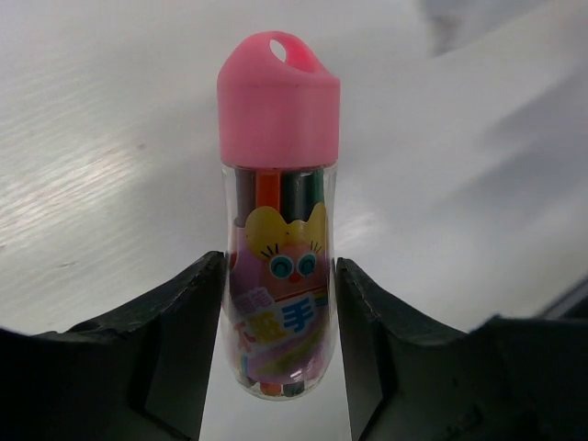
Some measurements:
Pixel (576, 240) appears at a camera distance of 33.6 centimetres.
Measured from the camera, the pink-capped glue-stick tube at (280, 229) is 12.4 centimetres away.
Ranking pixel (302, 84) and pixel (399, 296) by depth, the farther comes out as pixel (399, 296).
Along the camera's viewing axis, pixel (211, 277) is 12.5 centimetres out.
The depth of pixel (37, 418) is 4.7 centimetres.
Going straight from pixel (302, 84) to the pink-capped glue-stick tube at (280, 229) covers 4.8 centimetres.
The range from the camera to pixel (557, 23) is 28.1 centimetres.
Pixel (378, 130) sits 24.4 centimetres from the camera.
